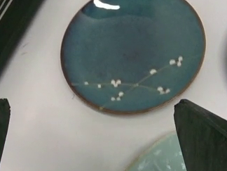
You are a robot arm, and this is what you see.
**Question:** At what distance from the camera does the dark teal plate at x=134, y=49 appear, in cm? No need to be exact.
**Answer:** Roughly 42 centimeters.

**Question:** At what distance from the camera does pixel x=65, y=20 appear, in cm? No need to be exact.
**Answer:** Roughly 48 centimeters.

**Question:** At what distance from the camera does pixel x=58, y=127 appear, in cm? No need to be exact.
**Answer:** Roughly 41 centimeters.

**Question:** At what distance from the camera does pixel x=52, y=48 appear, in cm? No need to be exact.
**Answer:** Roughly 46 centimeters.

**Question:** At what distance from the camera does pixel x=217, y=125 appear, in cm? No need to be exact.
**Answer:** Roughly 11 centimeters.

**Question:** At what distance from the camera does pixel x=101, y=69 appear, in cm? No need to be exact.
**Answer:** Roughly 42 centimeters.

